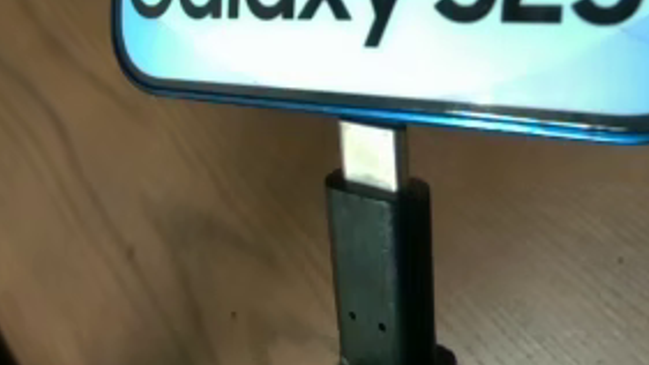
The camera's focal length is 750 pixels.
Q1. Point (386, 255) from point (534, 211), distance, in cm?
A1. Roughly 25.0 cm

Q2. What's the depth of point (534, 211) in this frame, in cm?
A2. Roughly 31.9 cm

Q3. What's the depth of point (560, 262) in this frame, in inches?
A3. Roughly 12.2 in

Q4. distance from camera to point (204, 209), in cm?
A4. Roughly 44.2 cm

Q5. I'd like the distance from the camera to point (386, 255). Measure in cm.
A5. Roughly 8.4 cm

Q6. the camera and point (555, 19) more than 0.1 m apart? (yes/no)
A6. No

